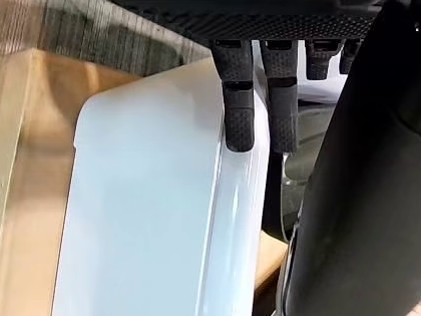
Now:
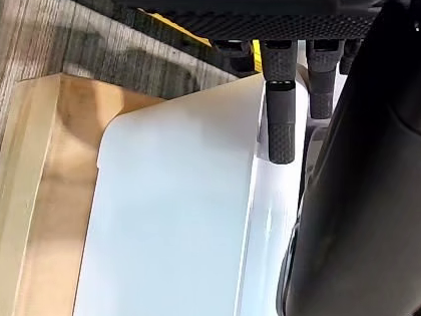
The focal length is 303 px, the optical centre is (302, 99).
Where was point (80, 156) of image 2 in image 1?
[56, 134]
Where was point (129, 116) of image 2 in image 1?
[106, 95]
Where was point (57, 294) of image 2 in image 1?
[36, 274]
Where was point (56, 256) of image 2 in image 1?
[34, 236]
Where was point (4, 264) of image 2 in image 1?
out of view
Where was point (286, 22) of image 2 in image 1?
on the gripper
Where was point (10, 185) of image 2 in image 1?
out of view
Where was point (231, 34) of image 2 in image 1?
on the gripper
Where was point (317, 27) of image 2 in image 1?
on the gripper
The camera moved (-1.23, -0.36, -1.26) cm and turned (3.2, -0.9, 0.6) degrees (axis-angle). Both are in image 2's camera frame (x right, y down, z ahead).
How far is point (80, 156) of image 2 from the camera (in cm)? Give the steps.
Same point in image 1: (56, 134)
Lens distortion: small
With the camera's turn undone = (56, 134) rotated by (-3.2, 0.9, -0.6) degrees = (62, 153)
Disparity in x = 62 - 80 = -18 px
Pixels from centre = 62 - 302 = -240 px
Depth = (focal length × move right - pixels from centre × move ahead) / disparity = (303 × (-1.23) - (-240) × (-1.26)) / (-18) = (-372.69 - 302.4) / (-18) = -675.09 / (-18) = 37.5 cm
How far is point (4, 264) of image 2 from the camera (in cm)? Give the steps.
Same point in image 1: out of view, so can't triangulate
Depth by eye ≈ 36.5 cm
